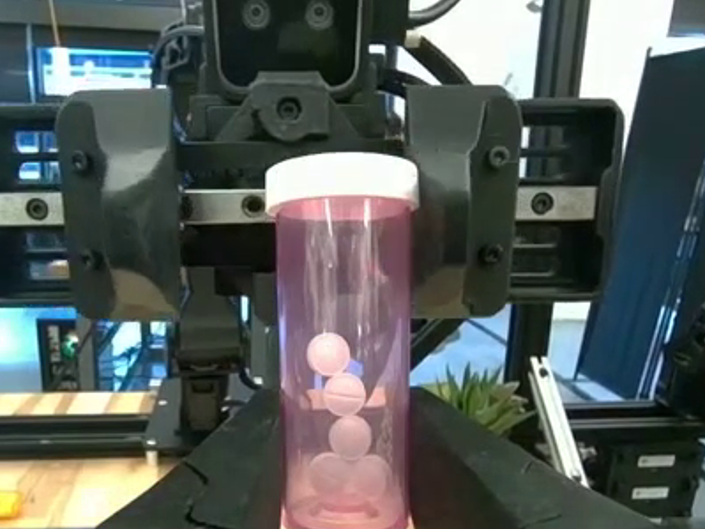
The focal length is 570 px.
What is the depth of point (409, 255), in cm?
10.2
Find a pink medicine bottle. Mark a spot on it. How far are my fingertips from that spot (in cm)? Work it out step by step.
Where the fingertips would meet: at (338, 417), depth ~ 11.0 cm
Pink medicine bottle: at (340, 195), depth ~ 9.6 cm
Forward = object depth - fingertip depth = 9.6 - 11.0 = -1.4 cm
Right of the fingertips ~ -0.1 cm
Down from the fingertips ~ -3.9 cm
Distance = sqrt(forward**2 + right**2 + down**2) = sqrt((-1.4)**2 + (-0.1)**2 + (-3.9)**2) = 4.1 cm
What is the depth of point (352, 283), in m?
0.097
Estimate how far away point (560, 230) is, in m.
0.167
